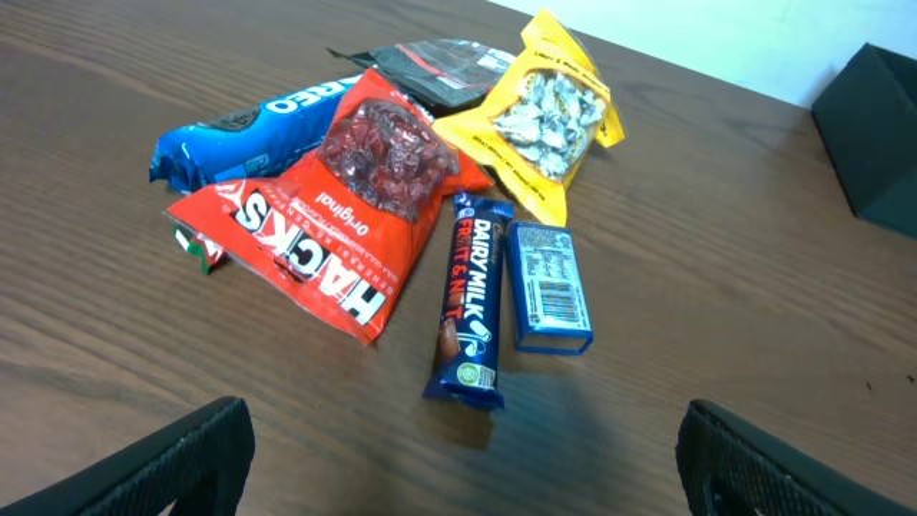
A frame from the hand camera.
1. Coming at the barcode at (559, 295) from the side nearest the gripper: is that from the right or left in the image?
Left
2. If you crop this photo from the bottom edge upward, is the barcode the last of the two to be cut away, compared with the yellow packet at (526, 134)?
No
3. Turn the image upside down: which of the barcode or the yellow packet at (526, 134) would now appear lower?
The yellow packet
4. In the camera view, is neither 'the gripper is left of the barcode' nor 'the barcode is right of the gripper' false?
Yes
